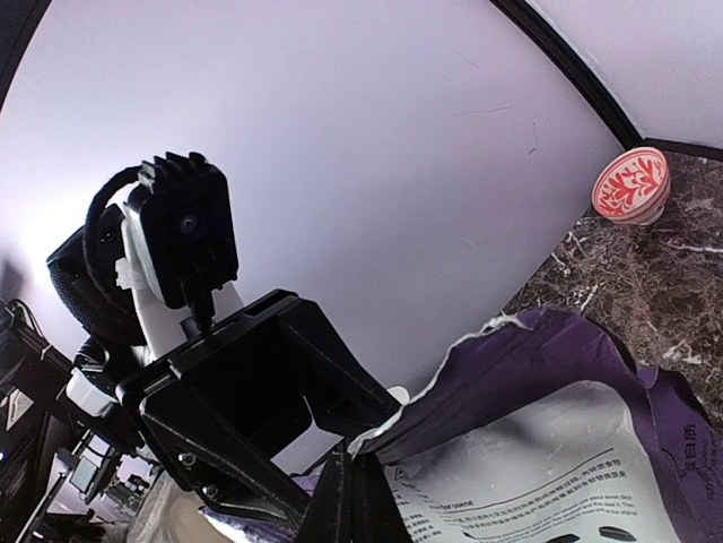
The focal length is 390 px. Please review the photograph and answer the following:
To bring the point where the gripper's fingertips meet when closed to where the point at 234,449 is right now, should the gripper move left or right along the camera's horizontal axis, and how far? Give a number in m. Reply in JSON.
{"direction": "left", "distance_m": 0.039}

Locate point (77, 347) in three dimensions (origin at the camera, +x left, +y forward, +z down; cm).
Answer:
(56.4, 65.0, 15.5)

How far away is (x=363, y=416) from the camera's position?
15.5cm

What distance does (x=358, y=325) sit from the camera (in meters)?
0.635

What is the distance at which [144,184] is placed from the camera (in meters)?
0.114

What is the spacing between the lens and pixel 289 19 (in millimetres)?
467

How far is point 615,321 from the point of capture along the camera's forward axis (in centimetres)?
36.3

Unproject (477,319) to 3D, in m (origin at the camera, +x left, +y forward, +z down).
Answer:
(-0.215, 0.634, 0.080)

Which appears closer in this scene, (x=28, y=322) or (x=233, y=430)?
(x=233, y=430)

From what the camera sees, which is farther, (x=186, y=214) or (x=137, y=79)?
(x=137, y=79)

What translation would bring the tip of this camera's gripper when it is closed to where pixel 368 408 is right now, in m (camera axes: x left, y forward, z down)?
(-0.006, 0.044, -0.001)

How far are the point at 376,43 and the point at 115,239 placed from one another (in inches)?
18.09

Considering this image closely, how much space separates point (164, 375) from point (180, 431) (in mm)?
39

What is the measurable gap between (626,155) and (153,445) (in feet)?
1.859

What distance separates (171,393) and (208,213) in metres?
0.068

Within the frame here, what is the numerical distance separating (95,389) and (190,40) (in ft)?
1.594

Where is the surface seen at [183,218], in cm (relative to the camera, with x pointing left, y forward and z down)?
(5.8, 12.4, -1.8)

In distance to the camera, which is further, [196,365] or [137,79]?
[137,79]

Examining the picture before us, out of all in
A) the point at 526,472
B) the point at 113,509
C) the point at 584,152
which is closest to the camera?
the point at 526,472

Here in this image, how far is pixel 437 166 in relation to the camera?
0.548 metres

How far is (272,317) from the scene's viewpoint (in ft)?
0.549

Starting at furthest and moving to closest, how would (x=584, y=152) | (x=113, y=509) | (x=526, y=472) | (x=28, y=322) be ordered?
(x=113, y=509) → (x=28, y=322) → (x=584, y=152) → (x=526, y=472)

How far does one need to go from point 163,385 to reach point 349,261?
472mm

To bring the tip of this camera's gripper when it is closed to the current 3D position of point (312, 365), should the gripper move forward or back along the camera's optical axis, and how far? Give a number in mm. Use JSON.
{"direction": "forward", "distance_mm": 65}

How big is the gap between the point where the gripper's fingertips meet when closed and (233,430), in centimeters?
5.1

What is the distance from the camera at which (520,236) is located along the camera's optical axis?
58.4 cm

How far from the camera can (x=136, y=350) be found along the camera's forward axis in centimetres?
22.1
